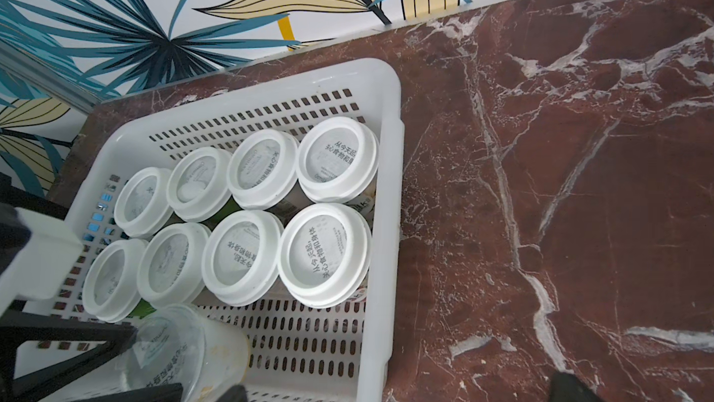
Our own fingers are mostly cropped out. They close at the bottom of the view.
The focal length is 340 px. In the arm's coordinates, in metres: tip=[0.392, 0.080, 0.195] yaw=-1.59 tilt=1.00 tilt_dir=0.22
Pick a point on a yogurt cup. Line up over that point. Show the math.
Yogurt cup: pixel (325, 241)
Where the gripper would land: (486, 393)
Error right in the picture ≈ -0.099 m
Error up in the picture ≈ 0.092 m
Picture right, in the arm's axes = (cos(yaw), sin(yaw)) = (cos(-1.59), sin(-1.59)) = (-0.019, -1.000)
Picture up, in the arm's axes = (-sin(yaw), cos(yaw)) = (1.000, -0.019)
Move = error right × picture right + error up × picture up = -0.099 × (-0.019, -1.000) + 0.092 × (1.000, -0.019) = (0.094, 0.097) m
Goal = tip + move = (0.392, 0.080) + (0.094, 0.097) = (0.486, 0.177) m
Distance to move = √(0.094² + 0.097²) = 0.135 m
Lined up already (within 0.02 m)? 0.135 ≥ 0.02, so no
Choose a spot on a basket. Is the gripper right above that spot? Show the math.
Basket: pixel (318, 360)
Where the gripper would land: (486, 393)
Error right in the picture ≈ -0.139 m
Error up in the picture ≈ 0.022 m
Picture right, in the arm's axes = (cos(yaw), sin(yaw)) = (cos(-1.59), sin(-1.59)) = (-0.019, -1.000)
Picture up, in the arm's axes = (-sin(yaw), cos(yaw)) = (1.000, -0.019)
Move = error right × picture right + error up × picture up = -0.139 × (-0.019, -1.000) + 0.022 × (1.000, -0.019) = (0.025, 0.139) m
Goal = tip + move = (0.392, 0.080) + (0.025, 0.139) = (0.417, 0.219) m
Distance to move = √(0.025² + 0.139²) = 0.141 m
Lined up (within 0.02 m)? 0.141 ≥ 0.02, so no
